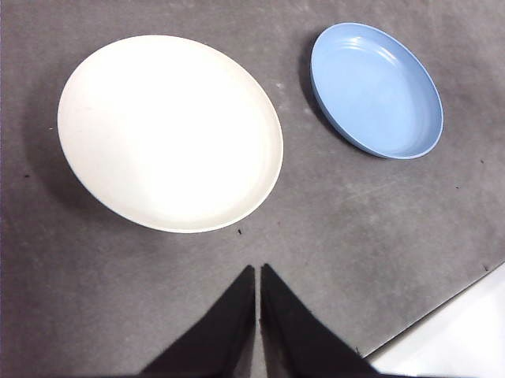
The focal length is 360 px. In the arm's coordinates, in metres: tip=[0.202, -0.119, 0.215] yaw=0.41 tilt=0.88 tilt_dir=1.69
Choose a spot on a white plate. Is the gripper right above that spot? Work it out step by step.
White plate: pixel (170, 132)
Spot straight below the gripper: (178, 332)
Offset right in the picture: about -0.028 m
Offset up in the picture: about 0.180 m
Picture right, in the arm's axes = (cos(yaw), sin(yaw)) = (cos(0.41), sin(0.41)) = (0.917, 0.399)
Picture up, in the arm's axes = (-sin(yaw), cos(yaw)) = (-0.399, 0.917)
Move = offset right * picture right + offset up * picture up = -0.028 * (0.917, 0.399) + 0.180 * (-0.399, 0.917) = (-0.097, 0.154) m
Goal = tip + move = (0.202, -0.119) + (-0.097, 0.154) = (0.105, 0.035) m
Distance to move = sqrt((-0.097)^2 + 0.154^2) = 0.182 m
Lined up (within 0.02 m)? 0.182 >= 0.02, so no
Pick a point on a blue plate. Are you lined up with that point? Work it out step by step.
Blue plate: pixel (377, 88)
Spot straight below the gripper: (178, 332)
Offset right in the picture: about 0.232 m
Offset up in the picture: about 0.313 m
Picture right, in the arm's axes = (cos(yaw), sin(yaw)) = (cos(0.41), sin(0.41)) = (0.917, 0.399)
Picture up, in the arm's axes = (-sin(yaw), cos(yaw)) = (-0.399, 0.917)
Move = offset right * picture right + offset up * picture up = 0.232 * (0.917, 0.399) + 0.313 * (-0.399, 0.917) = (0.088, 0.380) m
Goal = tip + move = (0.202, -0.119) + (0.088, 0.380) = (0.290, 0.261) m
Distance to move = sqrt(0.088^2 + 0.380^2) = 0.390 m
Lined up (within 0.02 m)? 0.390 >= 0.02, so no
